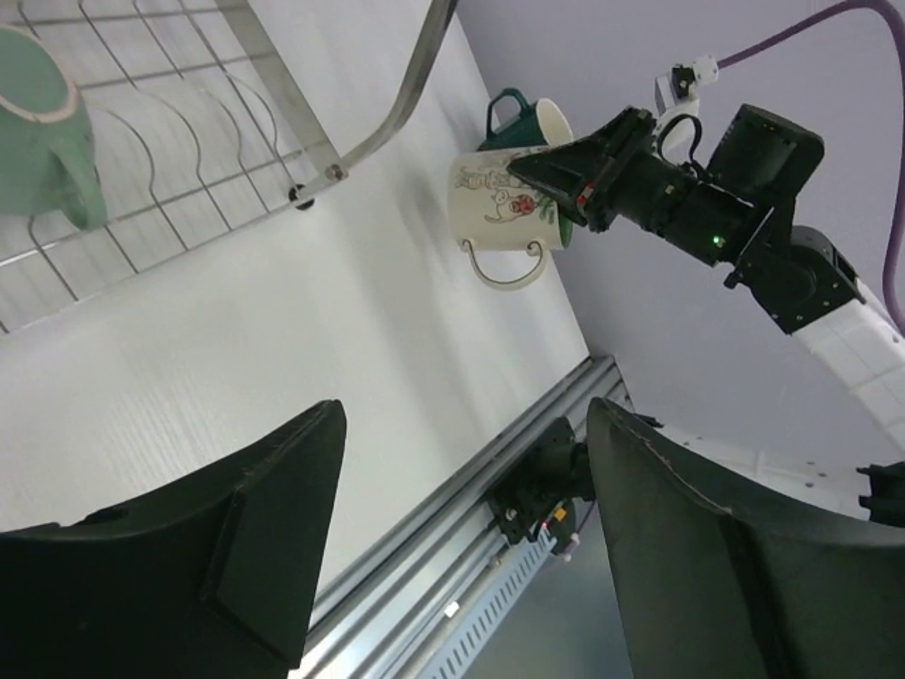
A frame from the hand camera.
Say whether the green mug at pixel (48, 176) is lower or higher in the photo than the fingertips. The green mug at pixel (48, 176) is higher in the photo.
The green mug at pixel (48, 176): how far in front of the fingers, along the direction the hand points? Estimated 16.4 centimeters.
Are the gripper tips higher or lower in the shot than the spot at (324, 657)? In the shot, the gripper tips appear higher than the spot at (324, 657).
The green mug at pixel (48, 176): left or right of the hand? Looks like left.
